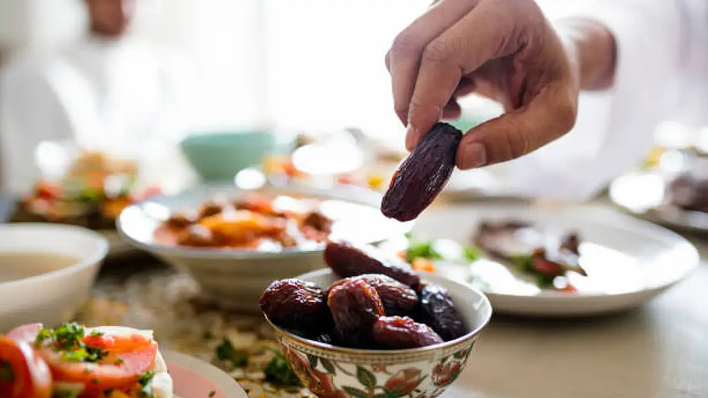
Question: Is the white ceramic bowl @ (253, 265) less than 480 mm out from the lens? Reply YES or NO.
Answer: NO

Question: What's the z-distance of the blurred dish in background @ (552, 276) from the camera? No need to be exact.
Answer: about 704 mm

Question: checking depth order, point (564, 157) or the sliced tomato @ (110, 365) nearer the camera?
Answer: the sliced tomato @ (110, 365)

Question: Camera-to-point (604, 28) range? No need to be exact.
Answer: about 789 mm

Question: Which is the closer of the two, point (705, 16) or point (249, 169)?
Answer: point (705, 16)

